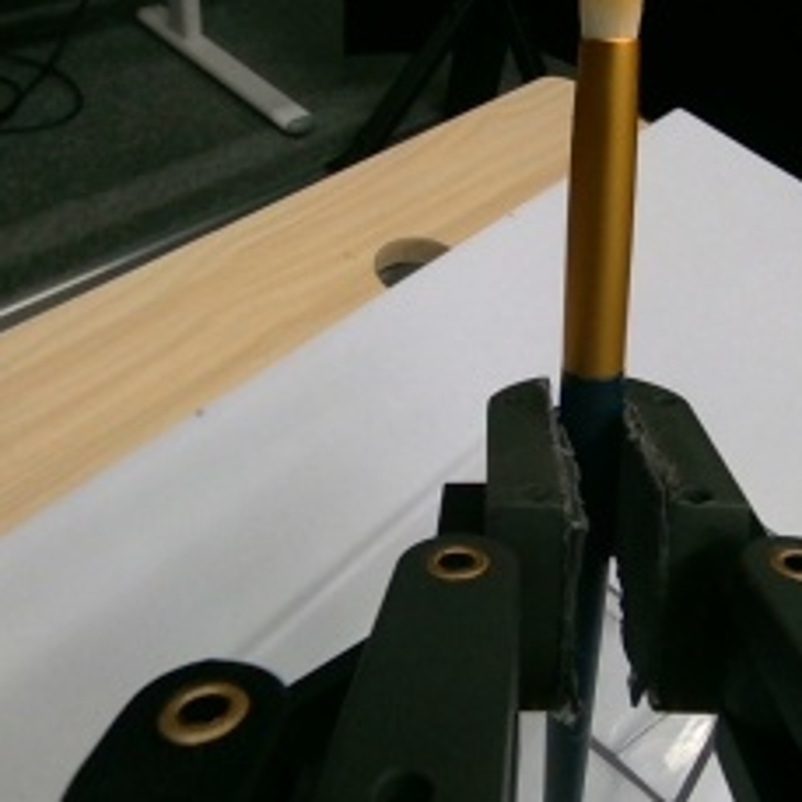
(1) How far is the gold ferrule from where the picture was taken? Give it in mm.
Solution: 86 mm
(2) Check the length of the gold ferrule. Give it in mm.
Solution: 38 mm
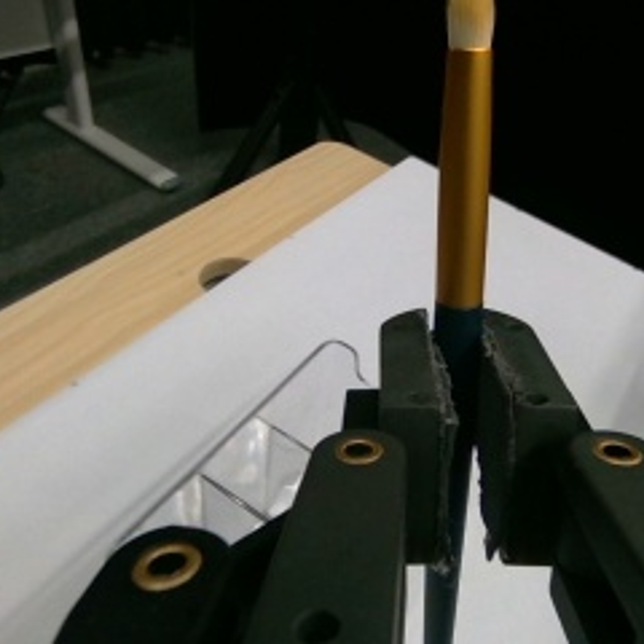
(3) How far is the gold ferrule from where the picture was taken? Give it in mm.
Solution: 87 mm
